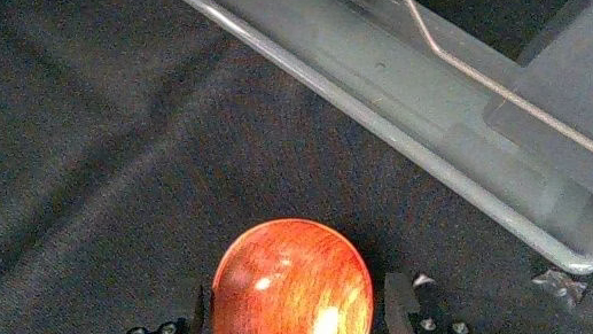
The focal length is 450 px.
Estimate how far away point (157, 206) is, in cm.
20.6
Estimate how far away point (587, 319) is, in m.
0.182
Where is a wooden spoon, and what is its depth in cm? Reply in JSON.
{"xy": [293, 292], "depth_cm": 17.5}
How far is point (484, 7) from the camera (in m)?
0.238
